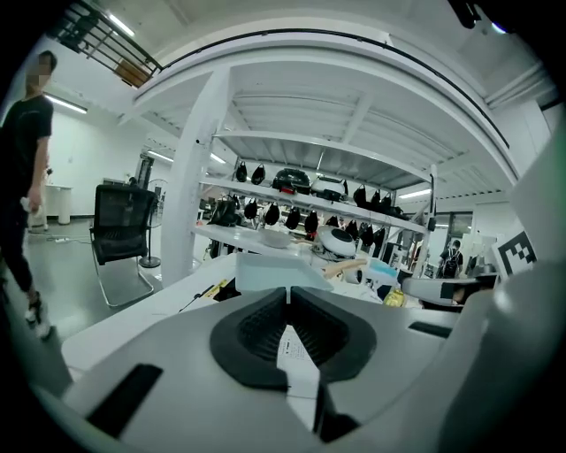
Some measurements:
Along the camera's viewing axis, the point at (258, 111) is 182.2 cm out.
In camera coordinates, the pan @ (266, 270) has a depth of 35.2 cm.
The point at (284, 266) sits 38.3 cm from the camera.
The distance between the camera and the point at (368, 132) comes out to 171.8 cm.
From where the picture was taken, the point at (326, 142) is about 83.4 cm away.
